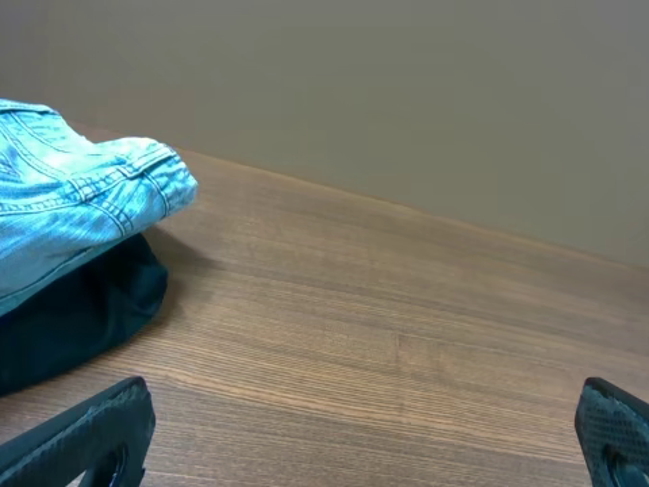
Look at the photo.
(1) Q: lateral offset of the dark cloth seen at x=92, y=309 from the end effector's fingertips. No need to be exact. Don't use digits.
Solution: left: eighteen centimetres
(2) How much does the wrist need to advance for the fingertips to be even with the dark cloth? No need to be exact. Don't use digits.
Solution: sixteen centimetres
